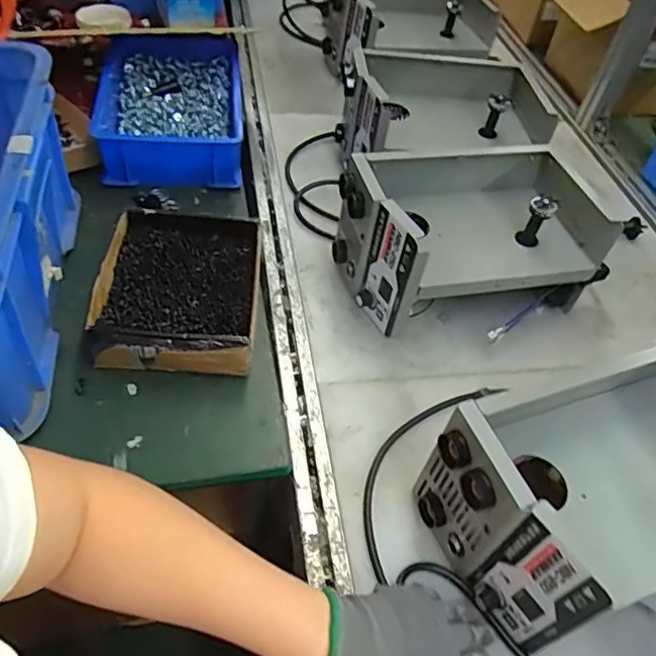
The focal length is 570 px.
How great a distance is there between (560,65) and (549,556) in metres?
1.096

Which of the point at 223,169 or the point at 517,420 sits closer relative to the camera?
the point at 517,420

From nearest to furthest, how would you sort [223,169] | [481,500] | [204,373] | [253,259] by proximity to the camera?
[481,500] < [204,373] < [253,259] < [223,169]

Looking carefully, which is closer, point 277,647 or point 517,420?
point 277,647

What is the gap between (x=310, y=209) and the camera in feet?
2.767

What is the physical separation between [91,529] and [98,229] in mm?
518

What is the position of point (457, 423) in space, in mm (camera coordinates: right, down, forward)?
(106, 78, 463)

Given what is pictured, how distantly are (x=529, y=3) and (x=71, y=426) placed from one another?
126.6 centimetres

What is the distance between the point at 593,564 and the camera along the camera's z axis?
1.464 ft

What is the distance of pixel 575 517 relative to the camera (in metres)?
0.472

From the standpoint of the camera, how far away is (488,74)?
904mm

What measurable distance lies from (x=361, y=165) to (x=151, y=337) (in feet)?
0.976

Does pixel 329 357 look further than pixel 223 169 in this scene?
No

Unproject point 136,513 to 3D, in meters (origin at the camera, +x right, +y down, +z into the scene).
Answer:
(-0.124, 0.120, 0.368)

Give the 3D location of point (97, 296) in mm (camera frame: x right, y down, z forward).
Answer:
(-243, -34, 598)

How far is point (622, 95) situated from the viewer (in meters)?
1.065

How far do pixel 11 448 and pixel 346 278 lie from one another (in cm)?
49.7

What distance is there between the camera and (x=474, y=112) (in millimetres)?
947

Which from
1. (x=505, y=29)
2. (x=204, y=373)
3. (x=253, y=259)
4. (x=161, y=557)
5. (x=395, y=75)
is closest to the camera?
(x=161, y=557)

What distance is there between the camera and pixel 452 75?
0.907m

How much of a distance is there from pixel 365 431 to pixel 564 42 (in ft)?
3.283

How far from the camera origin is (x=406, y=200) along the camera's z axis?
71.8 cm

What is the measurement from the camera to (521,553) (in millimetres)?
428
